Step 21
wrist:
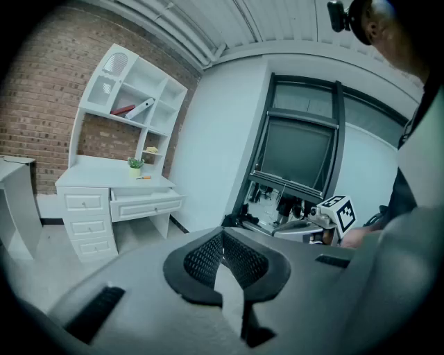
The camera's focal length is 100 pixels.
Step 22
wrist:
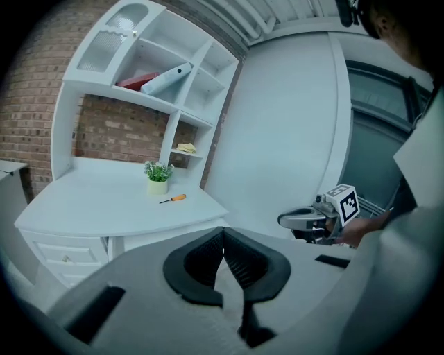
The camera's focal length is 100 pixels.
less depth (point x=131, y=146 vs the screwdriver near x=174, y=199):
The screwdriver near x=174, y=199
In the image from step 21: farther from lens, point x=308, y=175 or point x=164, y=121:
Point x=164, y=121
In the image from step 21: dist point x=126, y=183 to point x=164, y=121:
38.7 in
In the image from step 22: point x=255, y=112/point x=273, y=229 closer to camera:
Point x=273, y=229
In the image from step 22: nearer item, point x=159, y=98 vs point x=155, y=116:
Point x=159, y=98
